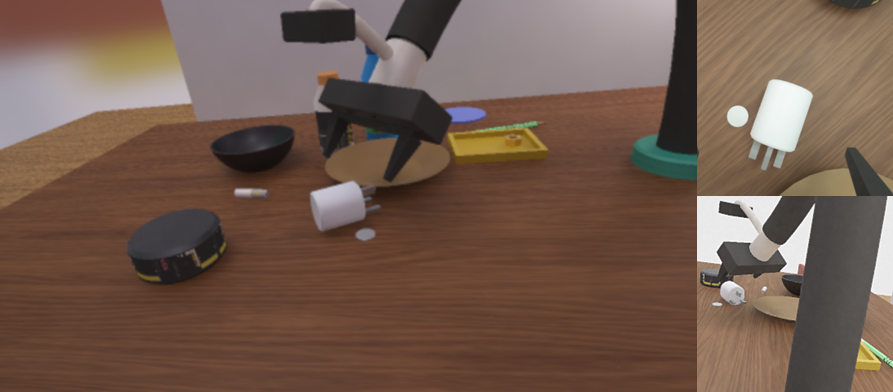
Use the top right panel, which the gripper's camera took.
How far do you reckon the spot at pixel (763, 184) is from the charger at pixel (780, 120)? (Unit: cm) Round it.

That's roughly 7 centimeters.

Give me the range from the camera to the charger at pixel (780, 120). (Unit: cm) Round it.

Around 13 centimeters.

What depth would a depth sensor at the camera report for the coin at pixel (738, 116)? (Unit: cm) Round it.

Depth: 17 centimeters.

